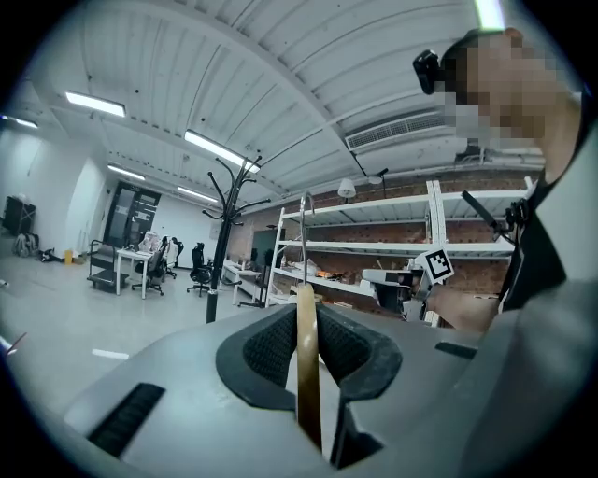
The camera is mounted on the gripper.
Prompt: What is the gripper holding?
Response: It has a long, thin yellowish-brown object between its jaws.

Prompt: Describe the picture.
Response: A wide-angle gripper view shows a bright workshop-like office with white shelves, a black coat stand, desks and chairs, and a person with a blurred face on the right.

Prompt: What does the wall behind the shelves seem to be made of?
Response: Reddish-brown brick

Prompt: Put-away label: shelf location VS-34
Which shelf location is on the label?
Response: VS-34

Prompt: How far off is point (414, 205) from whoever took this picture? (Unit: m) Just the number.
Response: 1.15

